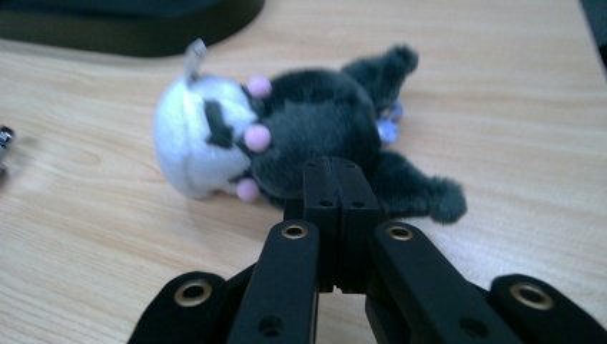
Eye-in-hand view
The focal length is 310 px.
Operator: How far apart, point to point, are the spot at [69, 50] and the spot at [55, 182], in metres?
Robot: 0.146 m
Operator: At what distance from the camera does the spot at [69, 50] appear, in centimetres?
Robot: 25.9 cm
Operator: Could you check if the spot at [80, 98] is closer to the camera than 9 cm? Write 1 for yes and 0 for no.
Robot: 0
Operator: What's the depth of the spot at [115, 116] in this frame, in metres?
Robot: 0.206 m
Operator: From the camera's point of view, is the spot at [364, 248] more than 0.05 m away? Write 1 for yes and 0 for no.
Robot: 1
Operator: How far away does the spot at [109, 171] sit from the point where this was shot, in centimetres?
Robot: 17.8 cm
